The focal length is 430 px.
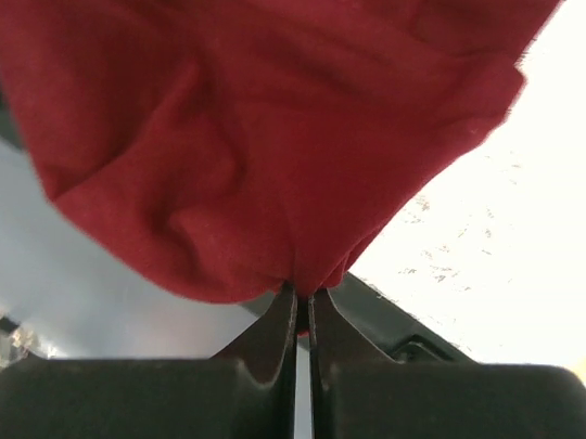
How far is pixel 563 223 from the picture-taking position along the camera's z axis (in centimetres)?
25.5

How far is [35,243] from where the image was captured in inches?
20.44

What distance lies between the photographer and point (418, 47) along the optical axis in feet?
0.696

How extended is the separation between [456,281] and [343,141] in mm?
155

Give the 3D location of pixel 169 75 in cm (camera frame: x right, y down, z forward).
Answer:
(-6.7, -7.8, 23.5)

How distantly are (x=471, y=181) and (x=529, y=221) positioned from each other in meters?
0.045

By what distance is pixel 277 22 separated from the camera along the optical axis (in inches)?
8.83

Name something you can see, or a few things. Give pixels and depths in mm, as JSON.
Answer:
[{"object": "shirt", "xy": [255, 140], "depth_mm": 234}]

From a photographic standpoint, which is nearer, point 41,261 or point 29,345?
point 41,261

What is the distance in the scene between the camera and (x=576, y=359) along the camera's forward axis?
0.306 m

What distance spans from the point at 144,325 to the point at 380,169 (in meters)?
0.419

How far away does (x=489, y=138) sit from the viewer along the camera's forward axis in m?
0.246

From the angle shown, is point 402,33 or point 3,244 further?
point 3,244

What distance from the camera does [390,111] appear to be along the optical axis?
0.719ft

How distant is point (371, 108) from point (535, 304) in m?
0.191

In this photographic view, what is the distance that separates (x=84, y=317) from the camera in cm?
58.0

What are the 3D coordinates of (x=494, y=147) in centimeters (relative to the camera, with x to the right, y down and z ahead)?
(11.9, -4.2, 24.8)

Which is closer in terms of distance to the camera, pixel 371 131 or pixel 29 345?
pixel 371 131
